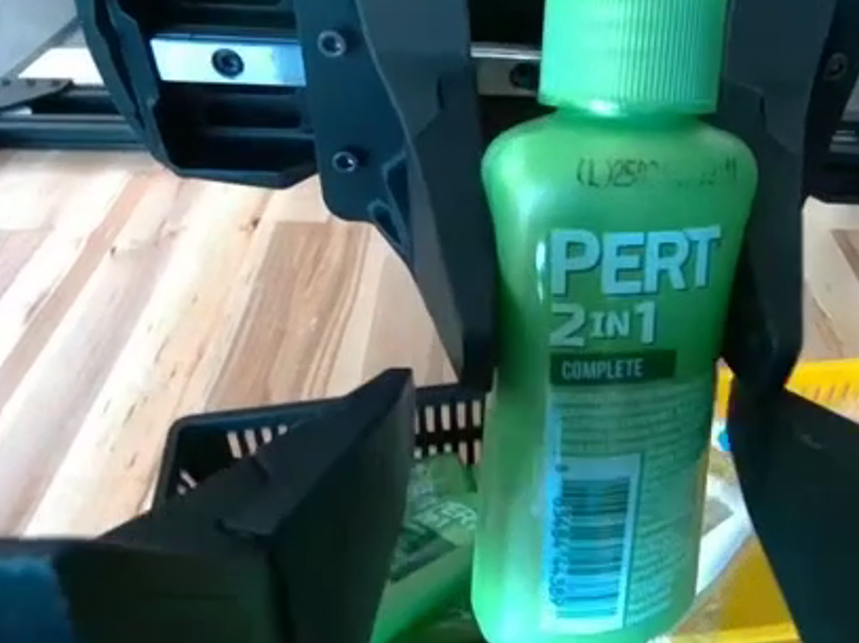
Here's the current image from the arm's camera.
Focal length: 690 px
### Horizontal and vertical move so the jaws point at the black basket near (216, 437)?
left by 13.4 cm; down by 9.6 cm

### In image space from the wrist cam, does the gripper go up or down toward the green PERT bottle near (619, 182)?
up

### How far in front of the tool tip does the black basket sit along the gripper's pointing direction, ignoring sideways offset?
about 15.0 cm

